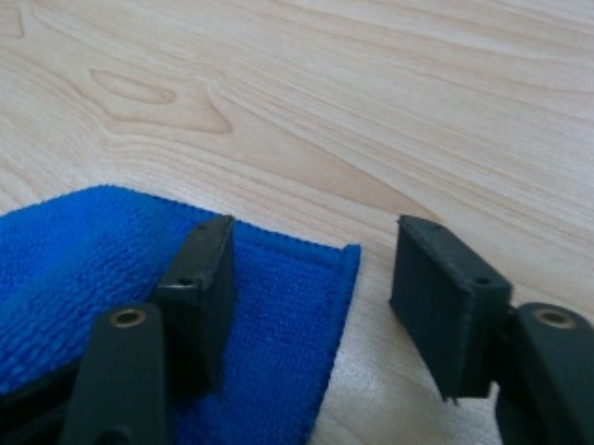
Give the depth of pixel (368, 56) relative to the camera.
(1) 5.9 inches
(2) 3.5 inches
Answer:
1
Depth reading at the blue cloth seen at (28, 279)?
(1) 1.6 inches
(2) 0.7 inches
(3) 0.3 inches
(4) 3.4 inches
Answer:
4
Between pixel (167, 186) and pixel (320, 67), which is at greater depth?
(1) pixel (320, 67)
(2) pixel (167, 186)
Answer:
1
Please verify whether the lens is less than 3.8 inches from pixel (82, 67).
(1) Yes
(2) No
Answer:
2
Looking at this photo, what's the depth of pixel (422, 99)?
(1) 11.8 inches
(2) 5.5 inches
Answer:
2
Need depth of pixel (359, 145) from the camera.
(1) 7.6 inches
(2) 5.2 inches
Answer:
2
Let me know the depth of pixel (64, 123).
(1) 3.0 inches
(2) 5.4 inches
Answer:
2
